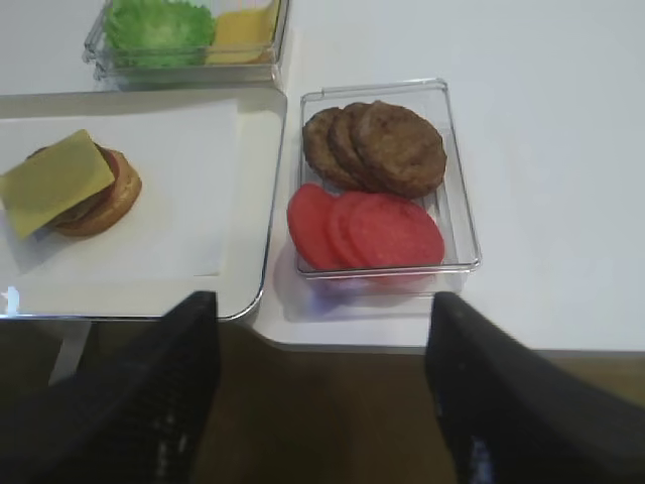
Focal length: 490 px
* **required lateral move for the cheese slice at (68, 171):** Left.
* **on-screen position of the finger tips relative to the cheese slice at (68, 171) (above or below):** Below.
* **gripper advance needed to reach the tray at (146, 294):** 0.26 m.
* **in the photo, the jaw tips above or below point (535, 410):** Above.
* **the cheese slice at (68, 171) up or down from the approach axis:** Down.
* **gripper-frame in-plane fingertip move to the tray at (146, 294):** 0.15 m to the left; 0.14 m down.
